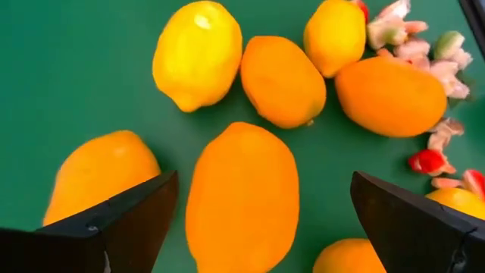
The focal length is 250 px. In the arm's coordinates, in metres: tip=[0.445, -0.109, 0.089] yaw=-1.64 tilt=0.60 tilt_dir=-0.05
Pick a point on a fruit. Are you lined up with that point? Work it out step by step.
Fruit: pixel (243, 204)
Where the gripper would land if it went straight down: (263, 185)
Error right in the picture: about -0.010 m
Error up in the picture: about -0.011 m
Picture right, in the arm's axes = (cos(yaw), sin(yaw)) = (cos(-1.64), sin(-1.64)) = (-0.069, -0.998)
Picture up, in the arm's axes = (-sin(yaw), cos(yaw)) = (0.998, -0.069)
Move = error right * picture right + error up * picture up = -0.010 * (-0.069, -0.998) + (-0.011) * (0.998, -0.069) = (-0.010, 0.011) m
Target = tip + move = (0.445, -0.109) + (-0.010, 0.011) = (0.435, -0.098) m
Length of the move = sqrt((-0.010)^2 + 0.011^2) = 0.015 m
Lined up (within 0.02 m)? 0.015 < 0.02, so yes
